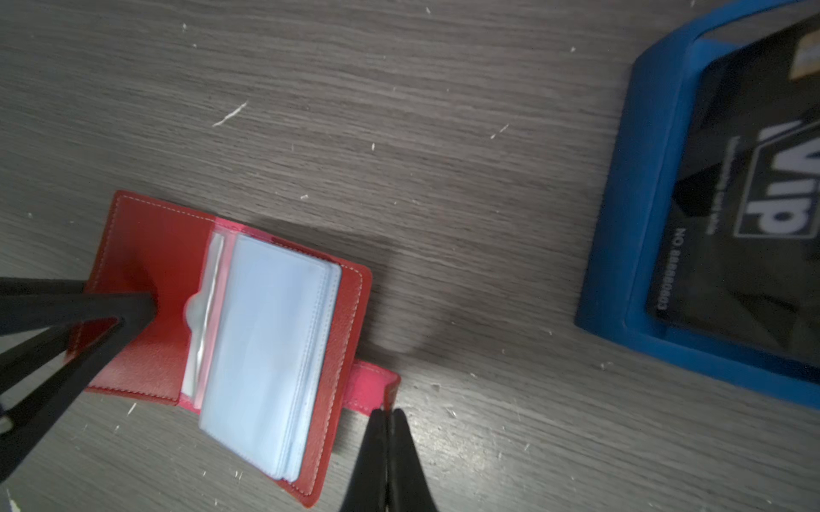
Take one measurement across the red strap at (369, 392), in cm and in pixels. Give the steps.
Real size ≈ 2.2 cm
Opposite edges: (362, 414), (378, 366)
Size in the image = √((378 - 362)² + (414 - 366)²) = 51 px
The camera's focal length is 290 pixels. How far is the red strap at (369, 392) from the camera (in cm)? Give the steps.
Distance = focal length × real size / size in the image = 290 × 2.2 / 51 = 12.5 cm
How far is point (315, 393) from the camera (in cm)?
12.1
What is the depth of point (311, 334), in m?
0.12
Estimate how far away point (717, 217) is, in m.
0.09
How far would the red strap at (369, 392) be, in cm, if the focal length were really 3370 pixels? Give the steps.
Distance = focal length × real size / size in the image = 3370 × 2.2 / 51 = 145.4 cm
